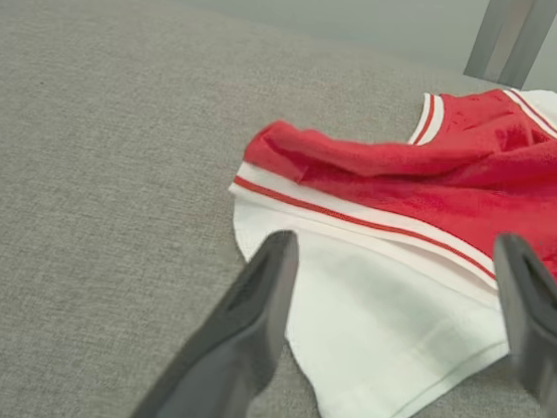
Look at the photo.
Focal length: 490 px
Give me the range from the camera to the point at (174, 100). In inches, please. Just the number.
12.2
I'd like the distance from the camera to the point at (396, 210). In inches, please. Just the number.
9.3
From where the camera is, is the point at (481, 363) the more distant one compared to the point at (276, 203)? (yes/no)
no
which is nearer, the point at (444, 388) or the point at (355, 113)
point at (444, 388)
Give an estimate of the distance between the point at (444, 388) and the point at (481, 363). In inches, please. Just the number.
0.7
Next, the distance between the point at (319, 182) and the point at (396, 210). In inches, please. Just the number.
1.6
If I'm looking through this camera, how far away is the point at (319, 182)? In inches, please. Just the number.
9.4
